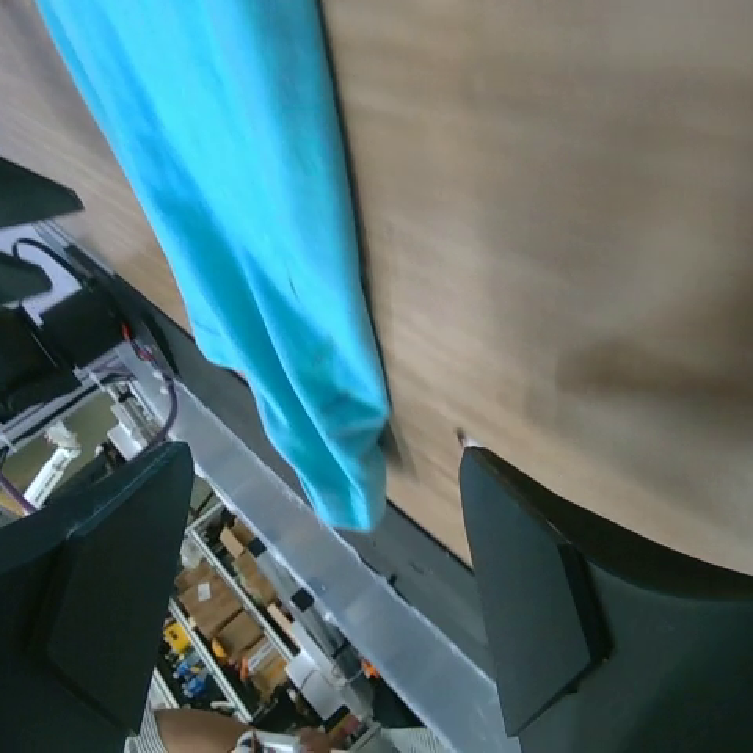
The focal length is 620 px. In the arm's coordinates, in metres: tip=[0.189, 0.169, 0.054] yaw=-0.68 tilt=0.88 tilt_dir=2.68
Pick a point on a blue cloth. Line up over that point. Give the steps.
Blue cloth: at (209, 94)
Going straight down, the gripper lands at: (454, 350)
Gap right in the image ≈ -0.094 m
Gap up in the image ≈ 0.030 m
Image right, in the arm's axes = (cos(yaw), sin(yaw)) = (cos(-0.68), sin(-0.68)) = (0.778, -0.629)
Image up, in the arm's axes = (-sin(yaw), cos(yaw)) = (0.629, 0.778)
Move = gap right × image right + gap up × image up = -0.094 × (0.778, -0.629) + 0.030 × (0.629, 0.778) = (-0.054, 0.082) m
New position = tip + move = (0.189, 0.169) + (-0.054, 0.082) = (0.135, 0.251) m
Distance to move = √((-0.054)² + 0.082²) = 0.098 m
Already lined up (within 0.02 m)? 0.098 ≥ 0.02, so no
